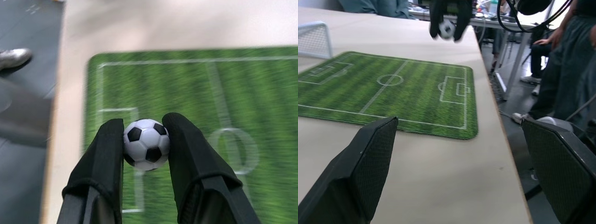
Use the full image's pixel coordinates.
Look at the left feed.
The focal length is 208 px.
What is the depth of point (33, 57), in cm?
102.5
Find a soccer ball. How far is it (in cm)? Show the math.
Position in the image: (146, 144)
Endpoints: (146, 119), (146, 170)
Span in the image = 170 - 119 = 51 px
True span ≈ 2.2 cm
Distance from the camera = focal length × true span / span in the image = 208 × 2.2 / 51 = 9.0 cm
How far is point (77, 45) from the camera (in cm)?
21.7
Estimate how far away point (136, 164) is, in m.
0.086
